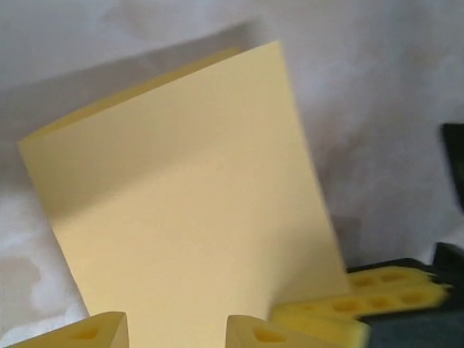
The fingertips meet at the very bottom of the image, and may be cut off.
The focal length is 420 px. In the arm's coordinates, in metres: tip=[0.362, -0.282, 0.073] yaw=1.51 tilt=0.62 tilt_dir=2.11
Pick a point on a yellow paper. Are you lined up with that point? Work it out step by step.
Yellow paper: pixel (180, 195)
Spot straight below the gripper: (99, 268)
Offset right in the image: about 0.028 m
Offset up in the image: about 0.023 m
Image right, in the arm's axes = (cos(yaw), sin(yaw)) = (cos(1.51), sin(1.51)) = (0.061, 0.998)
Image up, in the arm's axes = (-sin(yaw), cos(yaw)) = (-0.998, 0.061)
Move = offset right * image right + offset up * image up = 0.028 * (0.061, 0.998) + 0.023 * (-0.998, 0.061) = (-0.021, 0.029) m
Target = tip + move = (0.362, -0.282) + (-0.021, 0.029) = (0.341, -0.253) m
Distance to move = sqrt((-0.021)^2 + 0.029^2) = 0.036 m
Lined up (within 0.02 m)? 0.036 >= 0.02, so no
